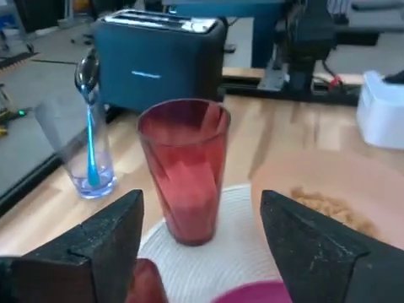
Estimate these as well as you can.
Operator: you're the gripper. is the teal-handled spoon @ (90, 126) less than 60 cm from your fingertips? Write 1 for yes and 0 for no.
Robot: 1
